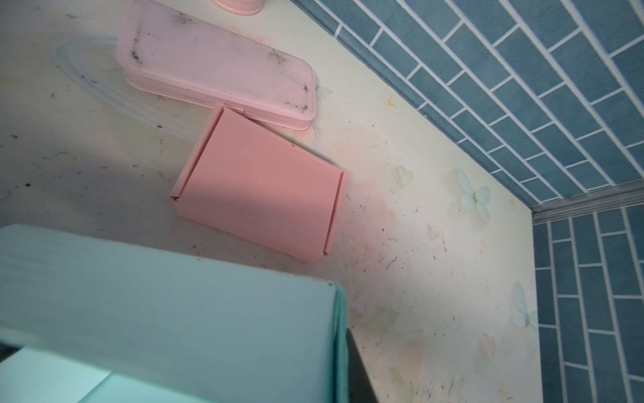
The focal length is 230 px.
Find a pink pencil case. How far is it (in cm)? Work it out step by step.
Pixel: (215, 70)
Edge pixels: (204, 106), (233, 32)
Apparent size = √((233 − 204)² + (106 − 32)²) = 79 px
True size ≈ 9.3 cm
Distance = focal length × true size ÷ apparent size = 230 × 9.3 ÷ 79 = 27.1 cm
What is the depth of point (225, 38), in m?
0.266
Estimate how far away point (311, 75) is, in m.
0.312
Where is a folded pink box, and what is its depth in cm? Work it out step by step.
Pixel: (257, 195)
Edge pixels: (190, 155), (332, 228)
Apparent size = √((332 − 190)² + (228 − 155)²) = 160 px
True size ≈ 15.2 cm
Distance = focal length × true size ÷ apparent size = 230 × 15.2 ÷ 160 = 21.9 cm
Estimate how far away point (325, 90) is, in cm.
35.9
